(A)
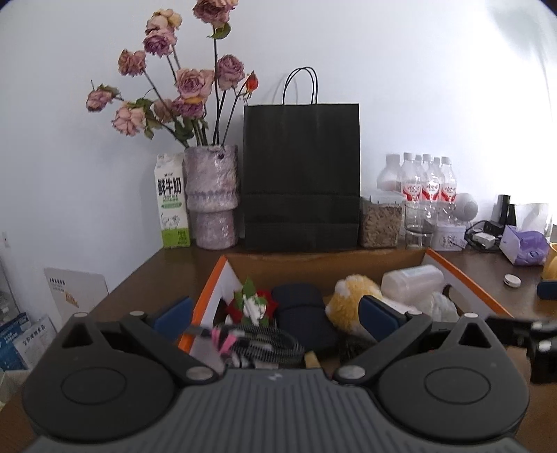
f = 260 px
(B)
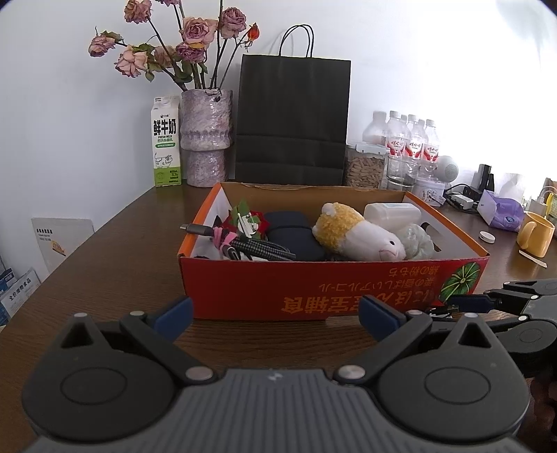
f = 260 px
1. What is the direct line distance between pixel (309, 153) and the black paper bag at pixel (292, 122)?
8.3 cm.
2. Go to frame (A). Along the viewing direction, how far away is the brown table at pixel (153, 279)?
46.4 cm.
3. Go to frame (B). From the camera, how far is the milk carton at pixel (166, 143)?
58.9 cm.
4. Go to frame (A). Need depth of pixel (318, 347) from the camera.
25.3 cm.
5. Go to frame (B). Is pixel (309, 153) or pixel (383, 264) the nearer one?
Pixel (383, 264).
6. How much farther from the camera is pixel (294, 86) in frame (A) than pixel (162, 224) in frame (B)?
15.9 cm.
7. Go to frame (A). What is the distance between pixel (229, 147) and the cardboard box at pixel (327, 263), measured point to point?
34.3 cm.
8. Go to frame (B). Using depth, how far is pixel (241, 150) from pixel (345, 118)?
25.5 cm.
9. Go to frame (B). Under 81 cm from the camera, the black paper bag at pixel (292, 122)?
Yes.
